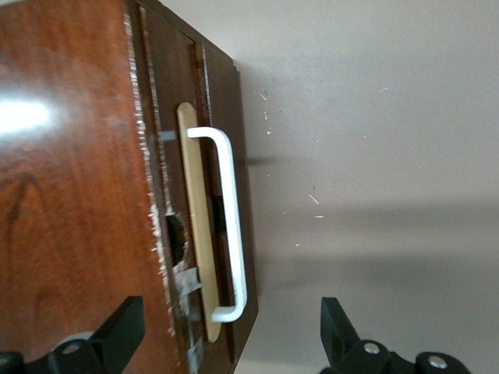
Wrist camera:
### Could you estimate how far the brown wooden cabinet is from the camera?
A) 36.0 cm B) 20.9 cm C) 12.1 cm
B

